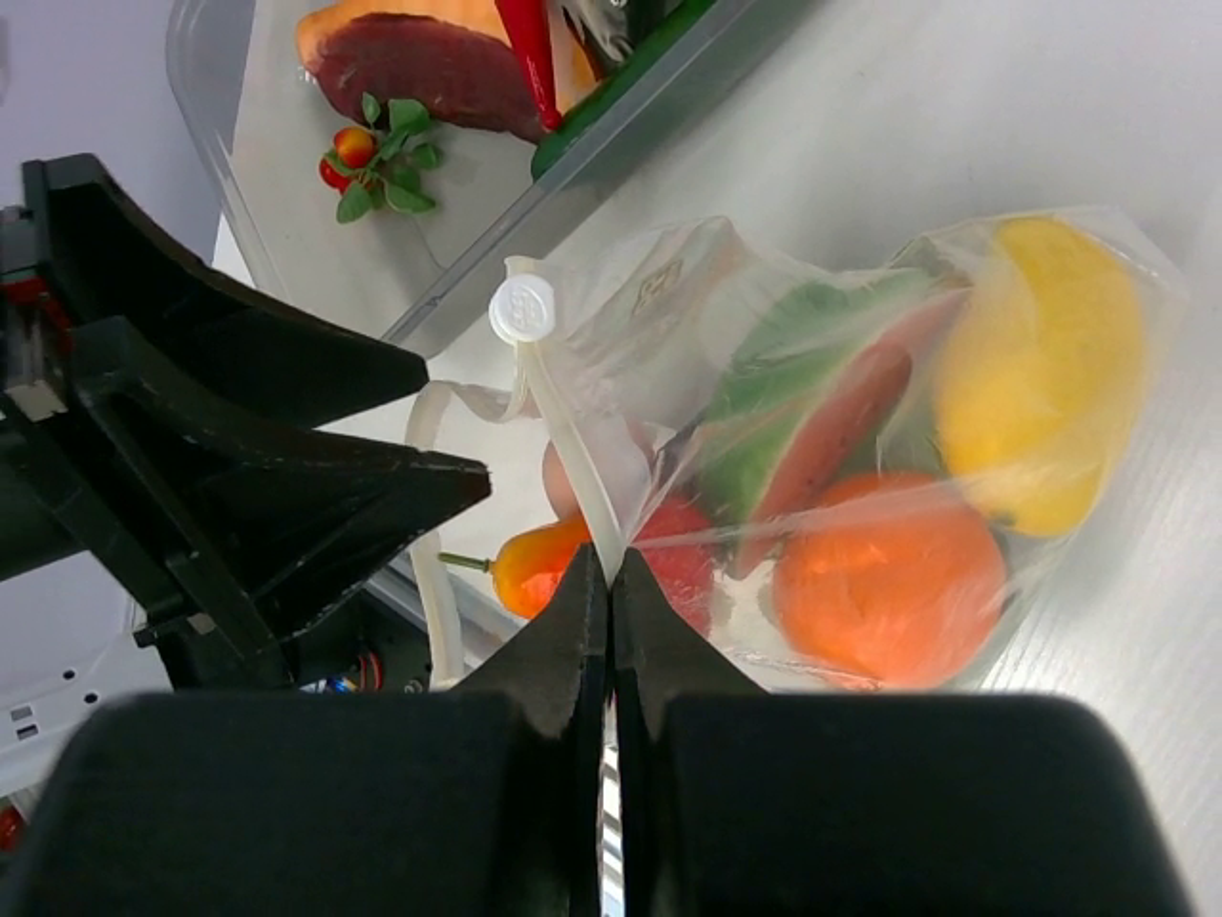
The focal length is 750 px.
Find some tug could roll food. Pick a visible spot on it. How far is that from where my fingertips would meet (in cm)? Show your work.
Where the fingertips would meet: at (609, 564), depth ≈ 14.9 cm
Tug could roll food: at (888, 583), depth ≈ 25.9 cm
Forward = object depth - fingertip depth = 25.9 - 14.9 = 11.0 cm
Right of the fingertips ≈ 9.6 cm
Down from the fingertips ≈ 2.1 cm
Straight-line distance = sqrt(forward^2 + right^2 + down^2) = sqrt(11.0^2 + 9.6^2 + 2.1^2) = 14.8 cm
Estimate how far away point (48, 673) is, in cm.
40.3
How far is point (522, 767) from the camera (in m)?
0.04
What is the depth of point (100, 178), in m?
0.19
